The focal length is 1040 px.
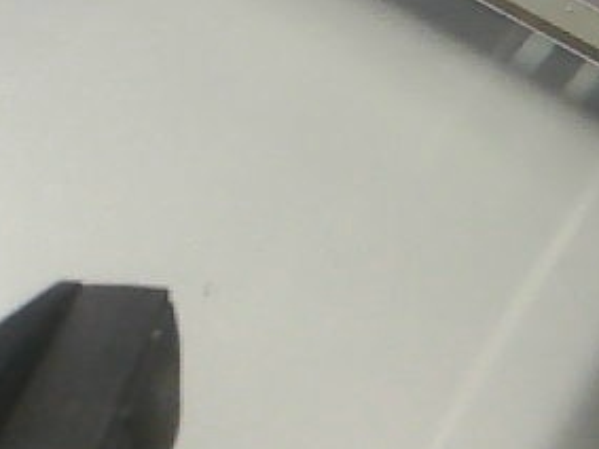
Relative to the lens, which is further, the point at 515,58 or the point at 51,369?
the point at 515,58

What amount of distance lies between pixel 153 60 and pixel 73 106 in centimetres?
11.7

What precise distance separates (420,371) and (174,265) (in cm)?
29.4

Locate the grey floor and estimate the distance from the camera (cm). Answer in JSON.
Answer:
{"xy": [170, 83], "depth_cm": 131.9}

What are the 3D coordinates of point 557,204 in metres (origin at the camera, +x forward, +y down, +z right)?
(1.267, -0.024, 0.314)

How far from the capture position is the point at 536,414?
1.129 metres

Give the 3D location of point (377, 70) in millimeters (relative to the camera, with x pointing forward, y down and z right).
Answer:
(1353, -200, 101)

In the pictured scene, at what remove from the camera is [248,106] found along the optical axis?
1.311 metres

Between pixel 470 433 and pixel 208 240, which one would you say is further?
pixel 208 240

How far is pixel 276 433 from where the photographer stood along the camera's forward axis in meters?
1.105

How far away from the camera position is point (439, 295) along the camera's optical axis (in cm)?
119.3

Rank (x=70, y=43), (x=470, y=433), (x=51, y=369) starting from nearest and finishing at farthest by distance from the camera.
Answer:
(x=51, y=369) → (x=470, y=433) → (x=70, y=43)

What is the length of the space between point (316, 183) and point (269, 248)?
4.13 inches

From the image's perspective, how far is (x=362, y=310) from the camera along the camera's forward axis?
117.8cm

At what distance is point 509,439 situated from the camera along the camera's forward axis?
1114 millimetres

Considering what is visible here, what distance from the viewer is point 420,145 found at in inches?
51.07

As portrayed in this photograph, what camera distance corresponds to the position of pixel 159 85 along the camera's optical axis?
131.6 cm

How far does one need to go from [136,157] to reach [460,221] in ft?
1.278
